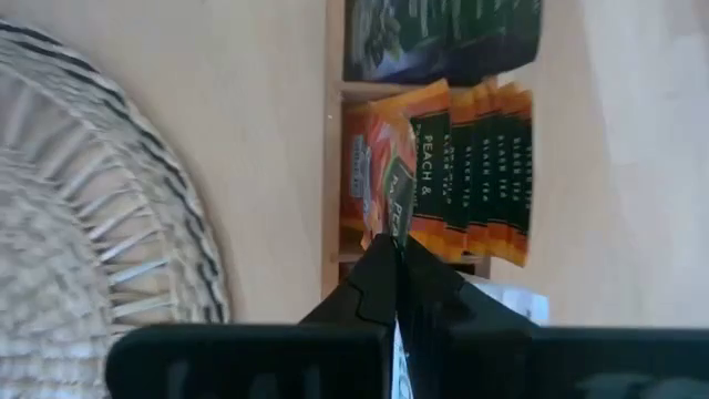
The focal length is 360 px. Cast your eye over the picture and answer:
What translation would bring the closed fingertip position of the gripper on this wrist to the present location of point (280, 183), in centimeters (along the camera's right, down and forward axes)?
(-5.3, -2.7, 10.0)

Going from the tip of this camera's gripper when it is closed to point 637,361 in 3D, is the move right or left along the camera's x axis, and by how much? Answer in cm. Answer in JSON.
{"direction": "right", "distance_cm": 1.7}

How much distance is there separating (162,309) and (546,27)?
0.926ft

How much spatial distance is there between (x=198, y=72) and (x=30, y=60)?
91mm

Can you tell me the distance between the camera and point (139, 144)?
20.2 cm

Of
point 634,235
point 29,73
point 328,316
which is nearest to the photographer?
point 328,316

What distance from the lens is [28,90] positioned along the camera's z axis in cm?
19.7

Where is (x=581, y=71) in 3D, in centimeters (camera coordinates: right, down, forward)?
(14.0, -7.8, 21.8)

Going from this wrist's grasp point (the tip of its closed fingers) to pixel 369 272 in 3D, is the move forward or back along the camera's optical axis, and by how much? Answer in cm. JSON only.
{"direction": "back", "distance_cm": 2.9}

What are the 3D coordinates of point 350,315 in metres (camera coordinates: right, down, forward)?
(0.000, 0.020, 0.062)

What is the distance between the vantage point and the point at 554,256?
22.1cm

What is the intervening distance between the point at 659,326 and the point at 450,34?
231 mm

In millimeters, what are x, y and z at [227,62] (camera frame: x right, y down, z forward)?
(-72, -77, 204)

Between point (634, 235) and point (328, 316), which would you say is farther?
point (634, 235)

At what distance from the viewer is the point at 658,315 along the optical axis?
0.227 m

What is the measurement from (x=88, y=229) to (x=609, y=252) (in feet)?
1.028

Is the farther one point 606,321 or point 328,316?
point 606,321

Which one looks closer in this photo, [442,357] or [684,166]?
[442,357]

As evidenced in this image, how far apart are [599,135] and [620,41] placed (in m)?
0.059

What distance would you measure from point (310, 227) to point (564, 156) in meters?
0.161

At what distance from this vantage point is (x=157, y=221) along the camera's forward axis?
204 millimetres

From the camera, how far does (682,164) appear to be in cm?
22.3

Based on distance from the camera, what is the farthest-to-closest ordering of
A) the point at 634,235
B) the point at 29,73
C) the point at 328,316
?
the point at 634,235 > the point at 29,73 > the point at 328,316

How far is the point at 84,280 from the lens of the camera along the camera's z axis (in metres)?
0.201

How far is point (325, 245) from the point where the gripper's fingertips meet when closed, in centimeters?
10.7

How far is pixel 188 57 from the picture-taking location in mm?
202

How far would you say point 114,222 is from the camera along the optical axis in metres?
0.202
